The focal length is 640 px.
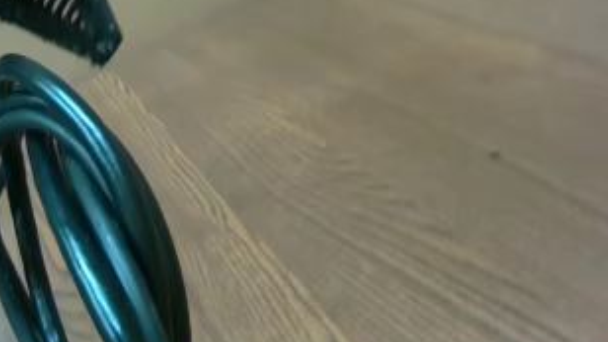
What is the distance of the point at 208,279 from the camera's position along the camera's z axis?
0.525 m

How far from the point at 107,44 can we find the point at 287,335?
0.957ft

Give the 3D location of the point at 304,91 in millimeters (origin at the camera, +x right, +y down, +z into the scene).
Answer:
(-1, -91, 757)

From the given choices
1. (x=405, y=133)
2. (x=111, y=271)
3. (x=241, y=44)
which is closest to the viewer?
(x=111, y=271)

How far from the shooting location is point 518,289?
45.4 cm

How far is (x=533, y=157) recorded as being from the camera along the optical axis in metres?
0.568

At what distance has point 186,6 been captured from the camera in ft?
3.330

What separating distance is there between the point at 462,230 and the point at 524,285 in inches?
2.73

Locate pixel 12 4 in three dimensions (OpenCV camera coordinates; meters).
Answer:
(-0.110, -0.064, 0.230)

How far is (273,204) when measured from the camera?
59.0 cm

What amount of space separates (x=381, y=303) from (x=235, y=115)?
0.351 meters

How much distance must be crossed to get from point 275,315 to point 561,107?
32.9 centimetres

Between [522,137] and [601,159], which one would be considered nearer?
[601,159]

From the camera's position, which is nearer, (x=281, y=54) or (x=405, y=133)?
(x=405, y=133)

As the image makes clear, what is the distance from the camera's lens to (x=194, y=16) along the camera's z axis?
1029 millimetres

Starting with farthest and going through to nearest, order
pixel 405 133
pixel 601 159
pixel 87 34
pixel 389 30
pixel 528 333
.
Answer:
pixel 389 30 > pixel 405 133 > pixel 601 159 > pixel 528 333 > pixel 87 34

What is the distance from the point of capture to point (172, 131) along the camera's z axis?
755 mm

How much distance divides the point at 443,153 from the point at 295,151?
0.143 metres

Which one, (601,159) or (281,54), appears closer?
(601,159)

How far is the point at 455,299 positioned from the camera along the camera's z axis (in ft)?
1.501

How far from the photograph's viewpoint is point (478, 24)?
79.6 centimetres

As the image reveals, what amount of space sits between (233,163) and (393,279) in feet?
0.799

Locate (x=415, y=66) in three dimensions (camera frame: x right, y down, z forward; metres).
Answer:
(0.121, -0.117, 0.749)
